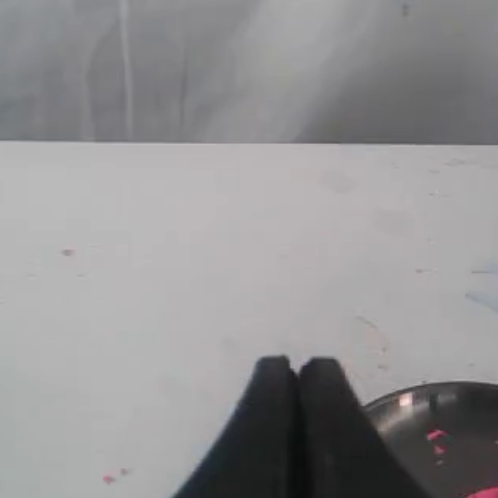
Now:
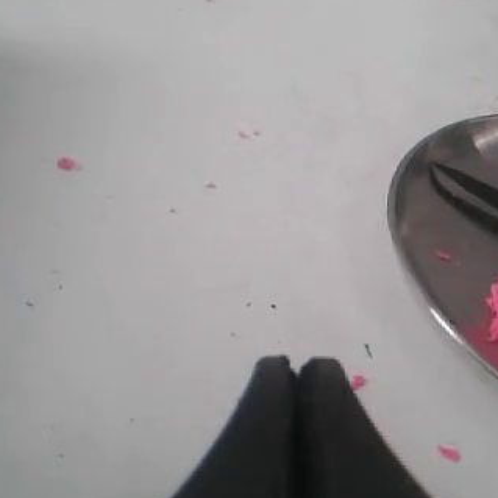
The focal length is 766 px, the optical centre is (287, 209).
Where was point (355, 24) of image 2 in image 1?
[228, 256]
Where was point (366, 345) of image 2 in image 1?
out of view
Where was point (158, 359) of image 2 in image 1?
out of view
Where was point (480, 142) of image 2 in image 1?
hidden
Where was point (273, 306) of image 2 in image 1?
out of view
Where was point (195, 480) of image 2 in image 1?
on the gripper
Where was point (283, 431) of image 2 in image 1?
on the gripper
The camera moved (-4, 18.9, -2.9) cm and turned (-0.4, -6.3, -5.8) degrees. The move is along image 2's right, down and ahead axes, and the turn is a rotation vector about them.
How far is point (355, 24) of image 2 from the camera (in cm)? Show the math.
Match in image 1: (228, 256)
Lens distortion: small
Without the rotation = (228, 256) rotated by (0.4, 6.3, 5.8) degrees = (308, 249)
Shift in y = 249 − 24 = 225 px
Pixels from centre = 249 − 209 = 40 px
Depth = (focal length × move down − pixels from centre × move ahead) / shift = (766 × 18.9 − 40 × (-2.9)) / 225 = (14477.4 − (-116)) / 225 = 14593.4 / 225 = 64.9 cm
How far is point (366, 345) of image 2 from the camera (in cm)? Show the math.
Match in image 1: out of view, so can't triangulate
Depth by eye ≈ 34.8 cm
